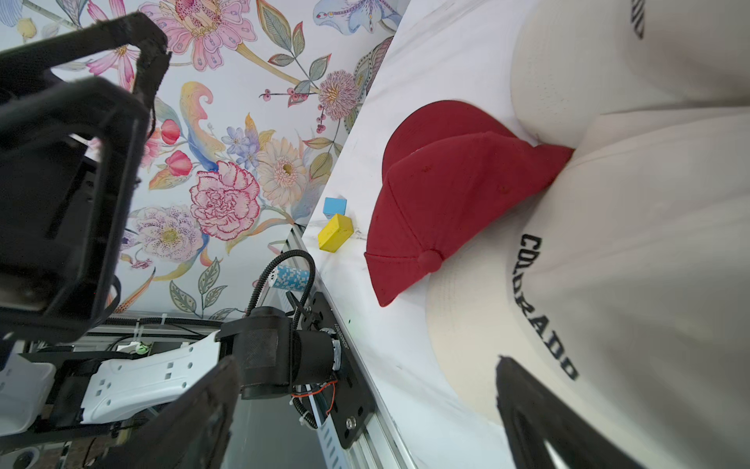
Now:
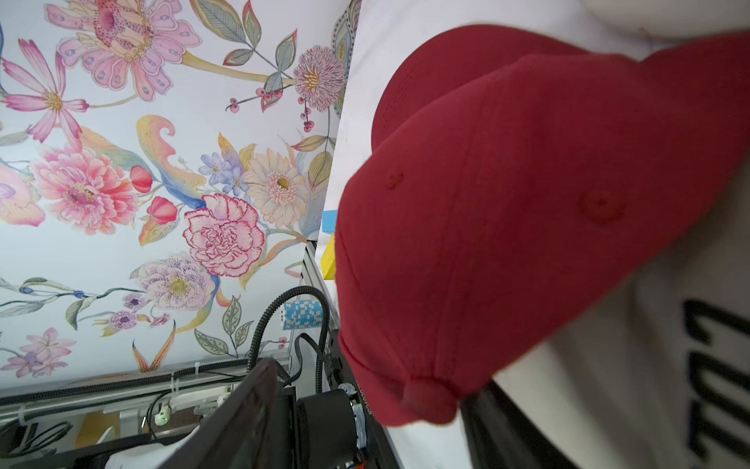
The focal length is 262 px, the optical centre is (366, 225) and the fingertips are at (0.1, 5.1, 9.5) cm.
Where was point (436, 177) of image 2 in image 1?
[447, 173]
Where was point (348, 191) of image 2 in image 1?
[397, 169]
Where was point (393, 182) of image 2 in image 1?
[426, 169]
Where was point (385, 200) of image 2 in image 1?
[420, 175]
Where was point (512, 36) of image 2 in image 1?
[484, 117]
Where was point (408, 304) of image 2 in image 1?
[430, 220]
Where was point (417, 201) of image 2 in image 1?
[438, 180]
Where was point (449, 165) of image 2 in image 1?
[453, 169]
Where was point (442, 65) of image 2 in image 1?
[443, 121]
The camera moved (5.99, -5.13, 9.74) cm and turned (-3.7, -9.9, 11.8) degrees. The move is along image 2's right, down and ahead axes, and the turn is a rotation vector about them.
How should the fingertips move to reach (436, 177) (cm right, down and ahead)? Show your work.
Same point in image 1: (447, 173)
Lens distortion: small, but non-square pixels can throw off triangulation
Depth ≈ 7.9 cm
Right of the camera ≈ 2.1 cm
Down from the camera ≈ -1.3 cm
From the fingertips = (right, down, depth) − fingertips = (2.1, -1.3, 7.9) − (0.1, 5.1, 9.5) = (2.0, -6.4, -1.6) cm
Between the fingers? no
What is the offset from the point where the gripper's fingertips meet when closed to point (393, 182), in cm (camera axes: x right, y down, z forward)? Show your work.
Same point in image 1: (426, 169)
Lens distortion: small
With the camera's turn undone = (426, 169) rotated by (3.7, 9.9, -11.8) degrees = (462, 131)
Shift in x = 462 − 393 = 69 px
Pixels from centre = 462 − 366 = 96 px
Depth = (focal length × move right − pixels from centre × move ahead) / shift = (262 × 5.99 − 96 × 9.74) / 69 = (1569.38 − 935.04) / 69 = 634.34 / 69 = 9.2 cm
Right of the camera = (x − centre x) × depth / focal length = (393 − 366) × 9.2 / 262 = 0.9 cm
Down from the camera = (y − centre y) × depth / focal length = (182 − 225) × 9.2 / 262 = -1.5 cm
From the fingertips = (right, down, depth) − fingertips = (0.9, -1.5, 9.2) − (0.1, 5.1, 9.5) = (0.8, -6.6, -0.3) cm
Between the fingers? no
